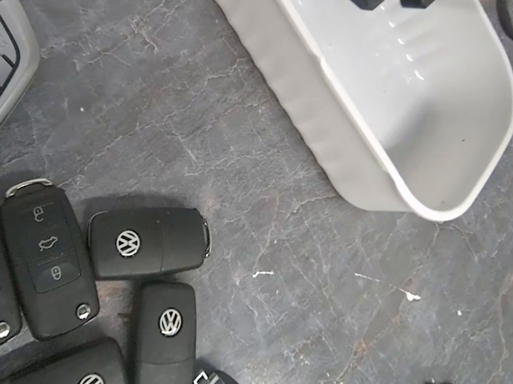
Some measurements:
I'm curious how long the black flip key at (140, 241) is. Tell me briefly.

Estimated 6.5 centimeters.

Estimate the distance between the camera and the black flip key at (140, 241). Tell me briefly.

22.3 centimeters, roughly.

